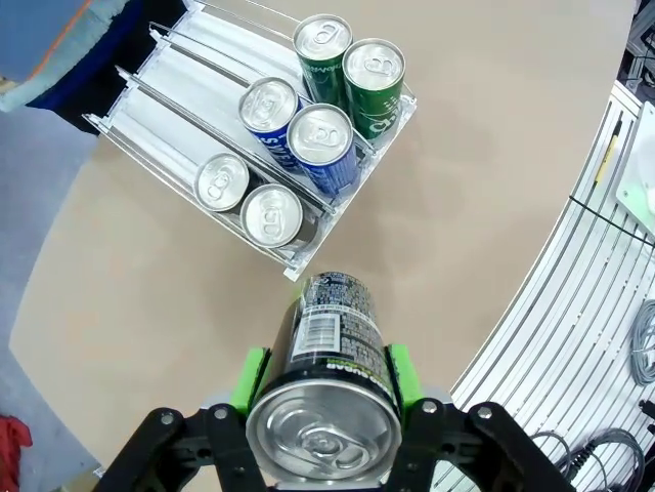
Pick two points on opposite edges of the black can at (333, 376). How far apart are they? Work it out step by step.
Real size ≈ 4.1 cm
Opposite edges: (264, 376), (390, 376)
Size in pixels = 390 - 264 = 126 px
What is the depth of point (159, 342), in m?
0.431
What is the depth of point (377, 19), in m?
0.423
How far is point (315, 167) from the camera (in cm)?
28.1
